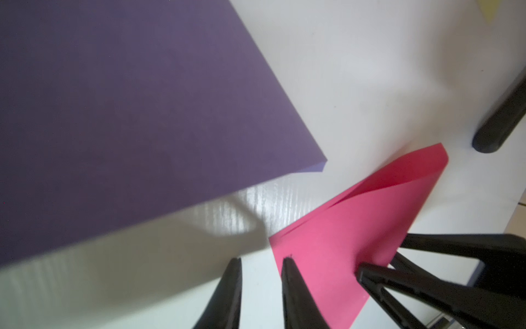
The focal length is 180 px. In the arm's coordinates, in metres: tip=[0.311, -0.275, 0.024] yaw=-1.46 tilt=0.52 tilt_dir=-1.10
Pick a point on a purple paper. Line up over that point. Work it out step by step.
Purple paper: pixel (134, 62)
Going straight down, the gripper lands at: (253, 254)
Error right in the image ≈ -0.042 m
Error up in the image ≈ 0.088 m
Image right, in the arm's axes = (cos(yaw), sin(yaw)) = (cos(-1.46), sin(-1.46)) = (0.111, -0.994)
Image up, in the arm's axes = (-sin(yaw), cos(yaw)) = (0.994, 0.111)
Move = error right × image right + error up × image up = -0.042 × (0.111, -0.994) + 0.088 × (0.994, 0.111) = (0.083, 0.052) m
Goal = tip + move = (0.311, -0.275) + (0.083, 0.052) = (0.394, -0.223) m
Length of the move = √(0.083² + 0.052²) = 0.098 m
Lined up already (within 0.02 m)? 0.098 ≥ 0.02, so no
